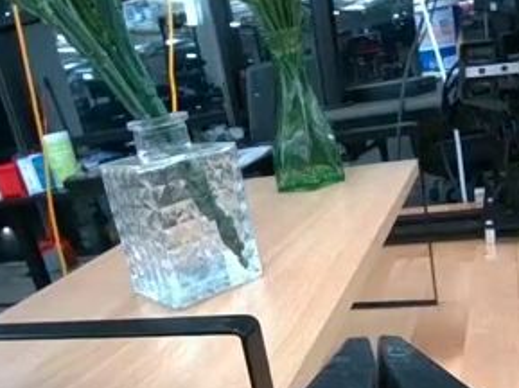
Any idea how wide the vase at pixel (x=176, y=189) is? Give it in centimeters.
6.4 centimeters.
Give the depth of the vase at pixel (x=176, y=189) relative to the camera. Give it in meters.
0.264 meters.
